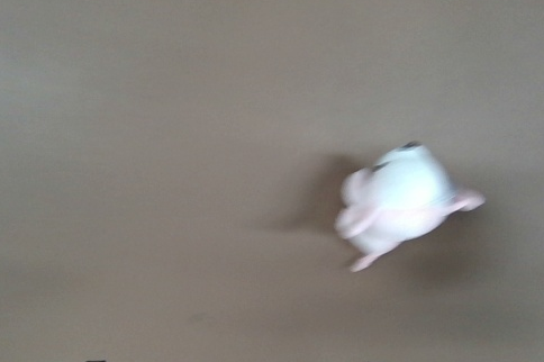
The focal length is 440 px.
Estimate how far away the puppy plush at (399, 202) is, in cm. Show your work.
Physical size ≈ 10.3 cm
Edges: (377, 161), (418, 236)
Apparent size = √((418 − 377)² + (236 − 161)²) = 85 px
Depth = focal length × physical size / apparent size = 440 × 10.3 / 85 = 53.3 cm
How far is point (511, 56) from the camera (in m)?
0.651
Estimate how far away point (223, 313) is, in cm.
65.1
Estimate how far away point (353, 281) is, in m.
0.671
